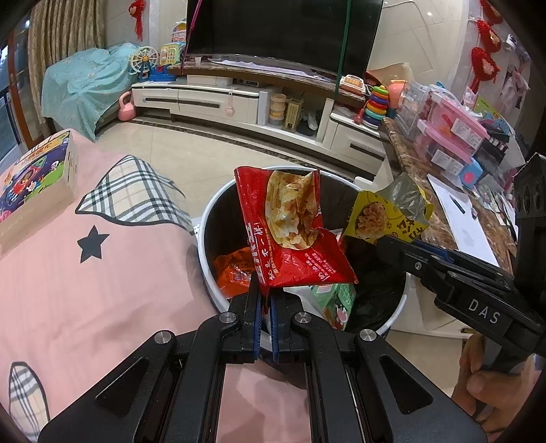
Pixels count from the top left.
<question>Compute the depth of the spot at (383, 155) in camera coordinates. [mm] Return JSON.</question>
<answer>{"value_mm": 938}</answer>
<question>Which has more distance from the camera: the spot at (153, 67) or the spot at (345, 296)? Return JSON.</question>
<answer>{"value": "spot at (153, 67)"}</answer>
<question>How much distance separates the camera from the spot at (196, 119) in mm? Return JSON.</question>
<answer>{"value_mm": 1290}</answer>
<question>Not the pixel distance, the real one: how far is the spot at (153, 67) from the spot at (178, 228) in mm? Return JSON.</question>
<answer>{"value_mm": 1747}</answer>
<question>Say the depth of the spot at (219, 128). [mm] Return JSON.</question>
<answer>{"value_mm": 1275}</answer>
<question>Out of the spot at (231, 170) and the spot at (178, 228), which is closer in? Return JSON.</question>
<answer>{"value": "spot at (178, 228)"}</answer>
